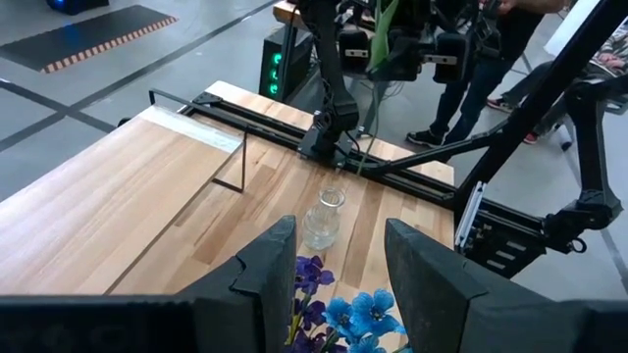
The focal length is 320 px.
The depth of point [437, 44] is 418 mm.
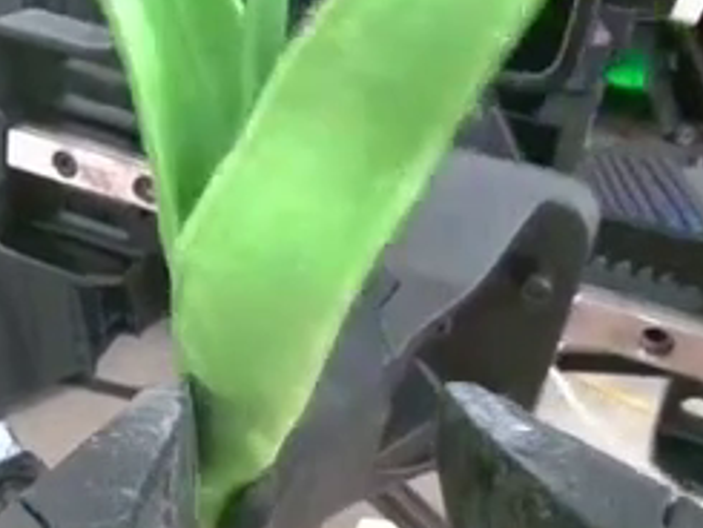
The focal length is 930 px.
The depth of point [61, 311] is 2577 mm.
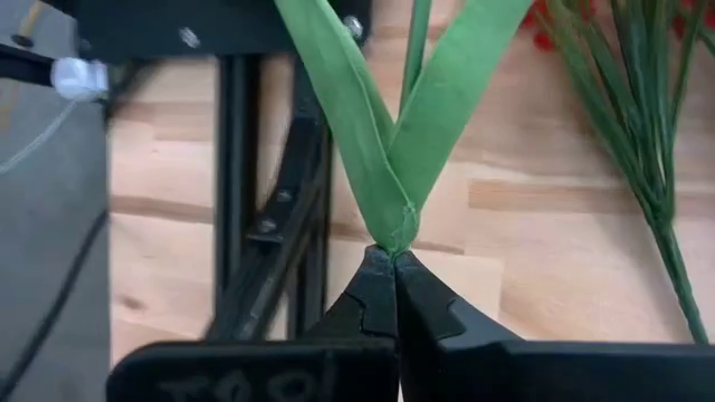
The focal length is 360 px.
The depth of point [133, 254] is 281 mm.
